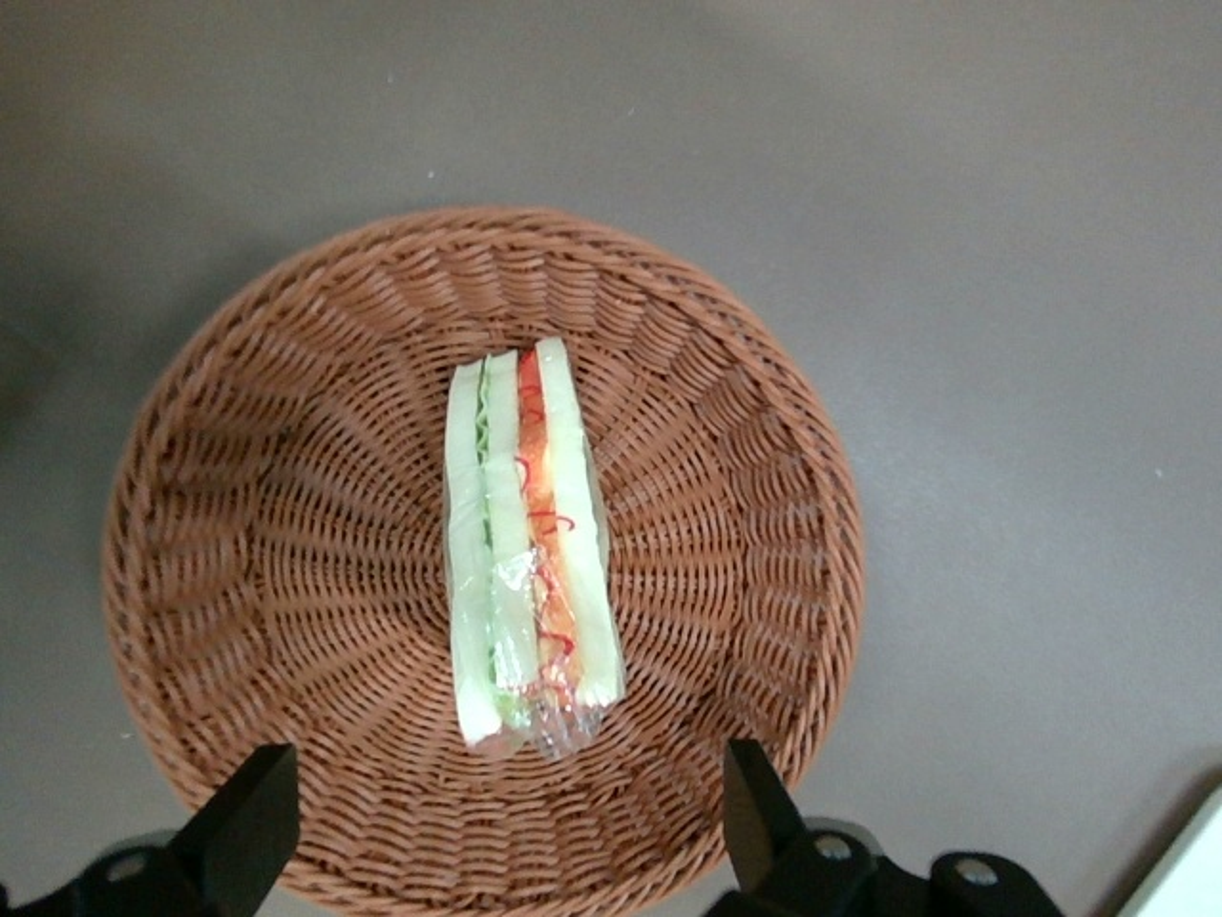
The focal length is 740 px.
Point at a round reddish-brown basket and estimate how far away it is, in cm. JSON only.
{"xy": [273, 572], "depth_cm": 32.2}
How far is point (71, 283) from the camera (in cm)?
31.6
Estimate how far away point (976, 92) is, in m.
0.337
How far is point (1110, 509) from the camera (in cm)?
36.1
